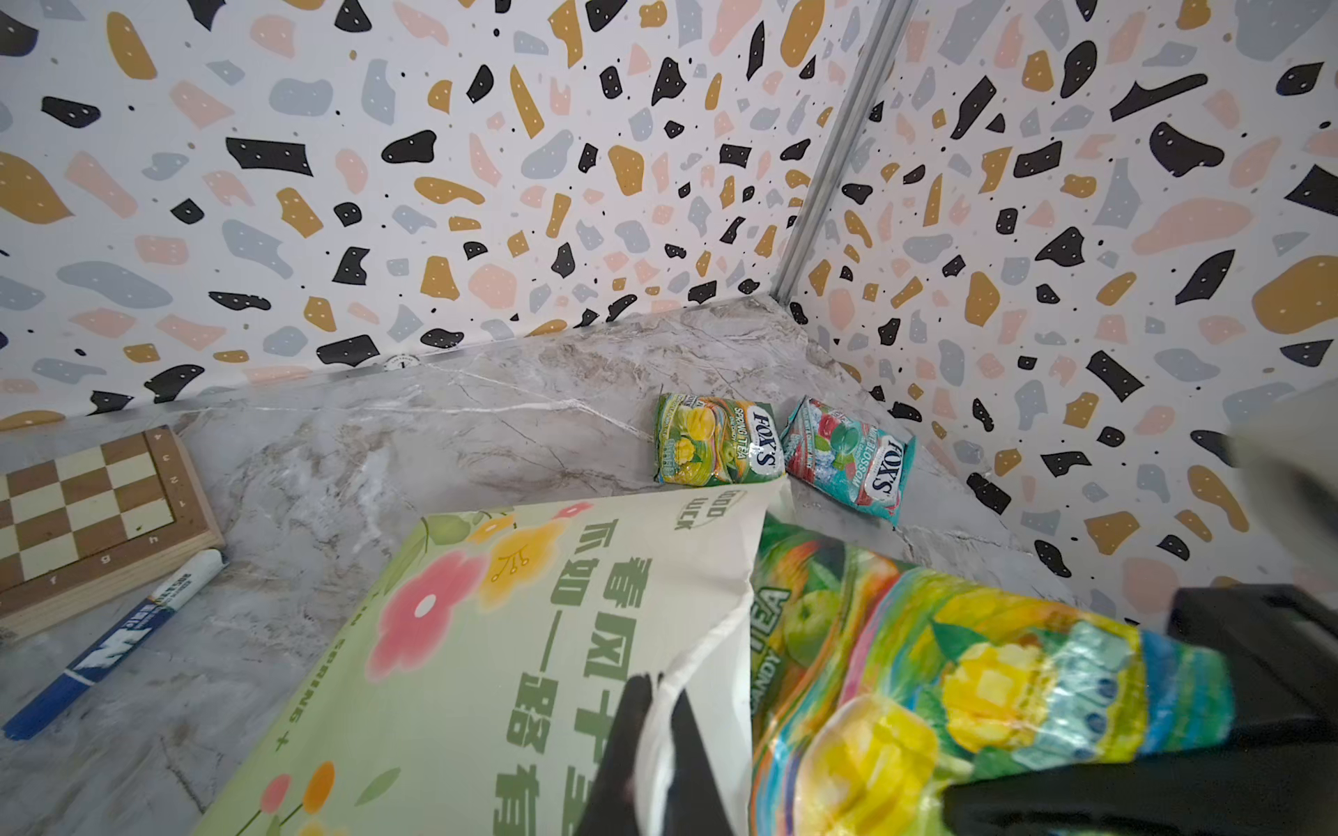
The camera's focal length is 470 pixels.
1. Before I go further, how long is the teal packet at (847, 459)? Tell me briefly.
Approximately 14.3 cm.
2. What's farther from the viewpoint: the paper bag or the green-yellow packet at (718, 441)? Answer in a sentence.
The green-yellow packet lies farther out.
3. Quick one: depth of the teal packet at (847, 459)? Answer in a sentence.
It's about 53.2 cm away.
